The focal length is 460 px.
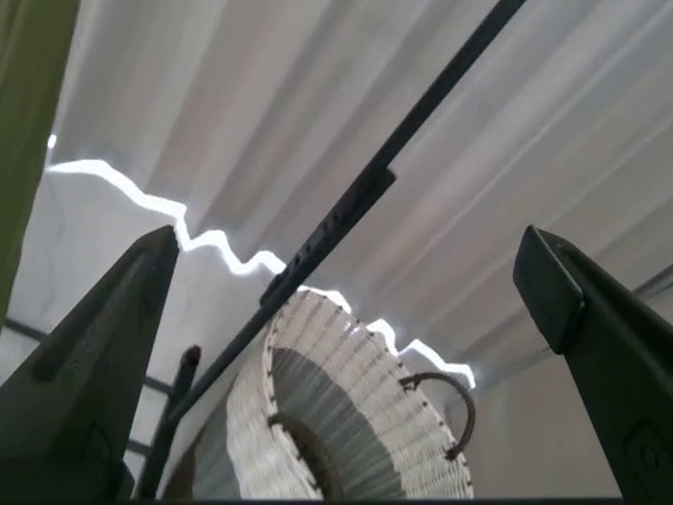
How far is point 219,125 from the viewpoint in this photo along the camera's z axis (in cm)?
123.3

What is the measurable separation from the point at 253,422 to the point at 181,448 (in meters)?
0.409

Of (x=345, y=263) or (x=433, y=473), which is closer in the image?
(x=433, y=473)

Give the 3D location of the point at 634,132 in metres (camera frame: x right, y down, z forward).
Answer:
(0.795, -0.321, 1.248)

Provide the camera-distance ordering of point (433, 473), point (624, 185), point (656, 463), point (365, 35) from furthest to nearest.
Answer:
1. point (624, 185)
2. point (365, 35)
3. point (433, 473)
4. point (656, 463)

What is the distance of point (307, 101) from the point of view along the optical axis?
1.185m

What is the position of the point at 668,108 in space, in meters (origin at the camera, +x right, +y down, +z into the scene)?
(0.860, -0.374, 1.215)

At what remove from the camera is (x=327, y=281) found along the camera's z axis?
61.30 inches

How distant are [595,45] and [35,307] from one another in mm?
1430

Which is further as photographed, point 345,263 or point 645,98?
point 345,263

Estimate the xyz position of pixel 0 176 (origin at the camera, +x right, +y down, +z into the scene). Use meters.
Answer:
(-0.307, -0.070, 0.397)

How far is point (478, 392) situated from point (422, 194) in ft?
2.444

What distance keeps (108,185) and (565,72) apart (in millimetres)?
1275

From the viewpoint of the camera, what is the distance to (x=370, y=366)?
871 mm

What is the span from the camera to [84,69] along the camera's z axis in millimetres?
1125

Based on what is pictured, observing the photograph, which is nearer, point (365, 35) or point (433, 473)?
point (433, 473)

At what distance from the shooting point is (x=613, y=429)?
0.436ft

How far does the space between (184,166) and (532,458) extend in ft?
4.252

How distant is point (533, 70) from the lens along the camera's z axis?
114.8cm

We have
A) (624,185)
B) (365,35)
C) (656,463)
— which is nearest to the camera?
(656,463)

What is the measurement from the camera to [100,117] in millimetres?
1224

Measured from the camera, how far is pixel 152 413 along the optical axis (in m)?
0.953

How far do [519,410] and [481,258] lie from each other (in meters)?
0.482
